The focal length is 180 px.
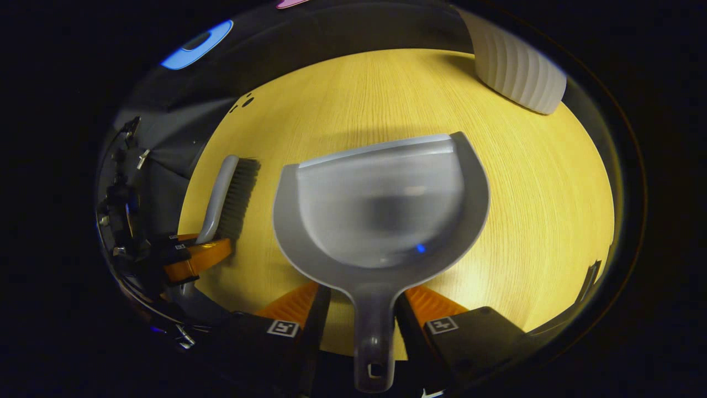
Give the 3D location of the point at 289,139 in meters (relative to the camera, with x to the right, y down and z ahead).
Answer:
(-0.114, -0.127, 0.275)

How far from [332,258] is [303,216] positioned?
2.35 inches

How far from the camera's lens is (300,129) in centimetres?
27.4

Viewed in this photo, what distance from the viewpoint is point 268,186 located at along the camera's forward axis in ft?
0.84

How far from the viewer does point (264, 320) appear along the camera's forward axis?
0.06 meters

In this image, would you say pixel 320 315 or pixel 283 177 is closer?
pixel 320 315

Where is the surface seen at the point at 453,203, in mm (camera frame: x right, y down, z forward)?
(92, 0, 147)

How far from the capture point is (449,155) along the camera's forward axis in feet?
0.51

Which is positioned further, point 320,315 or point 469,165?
point 469,165

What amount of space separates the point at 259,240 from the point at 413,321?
0.23 metres

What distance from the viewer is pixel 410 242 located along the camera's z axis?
5.90 inches

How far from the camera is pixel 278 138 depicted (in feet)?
0.94

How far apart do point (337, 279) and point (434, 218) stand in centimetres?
10.4

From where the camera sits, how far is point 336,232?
17.3cm

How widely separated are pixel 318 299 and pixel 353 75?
1.414ft

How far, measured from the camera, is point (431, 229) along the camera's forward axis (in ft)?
0.49

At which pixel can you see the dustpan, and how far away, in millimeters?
(381, 204), 168 millimeters

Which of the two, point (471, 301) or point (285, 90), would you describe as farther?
point (285, 90)
